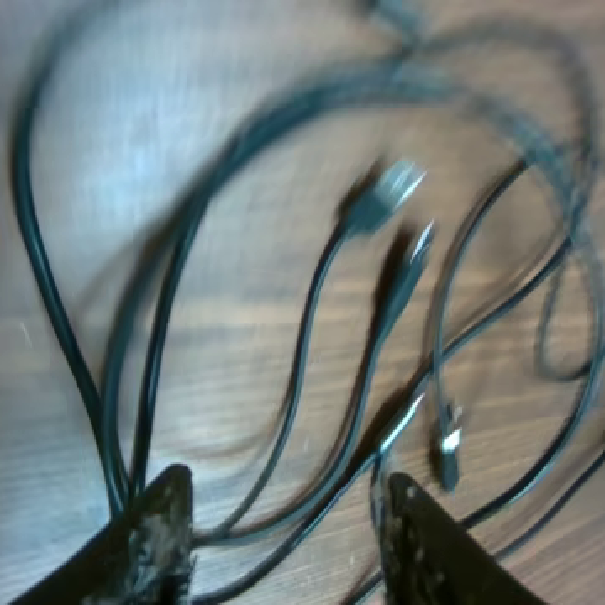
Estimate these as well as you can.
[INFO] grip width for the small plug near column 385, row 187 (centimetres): 1.9
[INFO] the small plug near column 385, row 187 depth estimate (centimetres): 21.5
